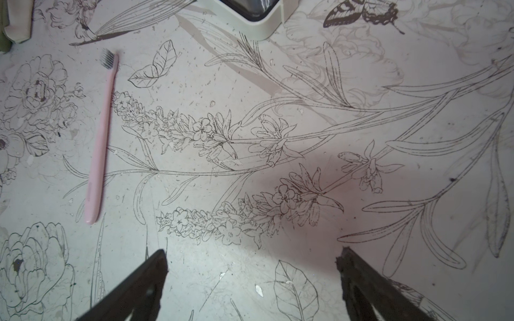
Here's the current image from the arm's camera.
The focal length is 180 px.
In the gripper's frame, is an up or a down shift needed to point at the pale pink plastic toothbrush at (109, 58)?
up

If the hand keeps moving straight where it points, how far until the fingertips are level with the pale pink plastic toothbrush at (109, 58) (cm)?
17.0

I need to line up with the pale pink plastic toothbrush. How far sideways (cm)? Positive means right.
-16.6

